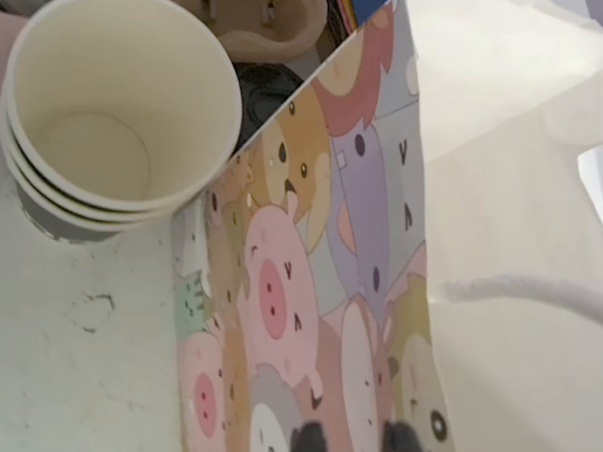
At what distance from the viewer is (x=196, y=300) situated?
323 millimetres

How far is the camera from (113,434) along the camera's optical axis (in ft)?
1.146

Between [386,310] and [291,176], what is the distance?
0.073 metres

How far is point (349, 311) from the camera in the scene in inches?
6.44

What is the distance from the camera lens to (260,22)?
408mm

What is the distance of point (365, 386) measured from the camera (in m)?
0.156

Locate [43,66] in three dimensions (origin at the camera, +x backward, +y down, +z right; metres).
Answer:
(-0.249, -0.063, -0.105)

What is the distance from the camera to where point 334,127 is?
171mm

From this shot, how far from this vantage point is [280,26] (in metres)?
0.394

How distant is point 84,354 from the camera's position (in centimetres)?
34.9

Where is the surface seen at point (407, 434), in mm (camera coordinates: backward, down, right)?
(-95, 29, 17)

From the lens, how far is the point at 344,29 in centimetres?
41.0

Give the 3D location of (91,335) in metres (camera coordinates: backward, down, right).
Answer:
(-0.352, 0.052, -0.112)
